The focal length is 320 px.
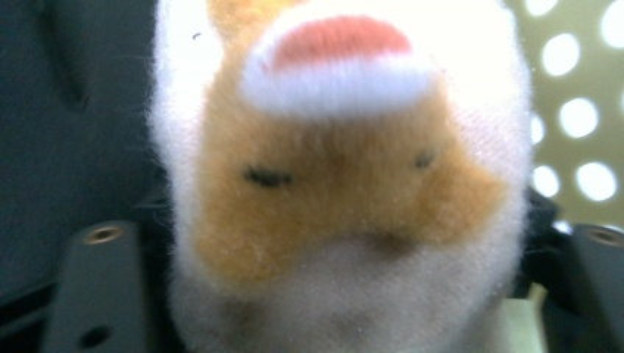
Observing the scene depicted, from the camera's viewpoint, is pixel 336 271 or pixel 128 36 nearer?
pixel 336 271

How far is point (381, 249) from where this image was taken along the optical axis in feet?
0.213

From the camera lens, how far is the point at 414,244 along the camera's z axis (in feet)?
0.214

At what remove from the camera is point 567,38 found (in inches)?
2.74

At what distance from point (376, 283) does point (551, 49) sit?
0.220 ft

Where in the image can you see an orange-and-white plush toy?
[346,177]

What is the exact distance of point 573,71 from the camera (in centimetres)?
7.0

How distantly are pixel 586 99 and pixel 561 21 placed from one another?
0.018m

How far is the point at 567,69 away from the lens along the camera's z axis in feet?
0.234

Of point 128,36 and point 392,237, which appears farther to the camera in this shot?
point 128,36

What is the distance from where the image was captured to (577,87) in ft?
0.229

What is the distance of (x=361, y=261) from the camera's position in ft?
0.213

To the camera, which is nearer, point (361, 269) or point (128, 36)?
point (361, 269)

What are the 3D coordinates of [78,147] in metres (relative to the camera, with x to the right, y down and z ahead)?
(-0.057, -0.007, 0.078)

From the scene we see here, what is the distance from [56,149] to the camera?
8.0 centimetres

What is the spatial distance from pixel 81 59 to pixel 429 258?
0.099 m

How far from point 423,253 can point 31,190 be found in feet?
0.309

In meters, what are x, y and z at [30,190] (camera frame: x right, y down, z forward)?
(-0.070, 0.003, 0.079)
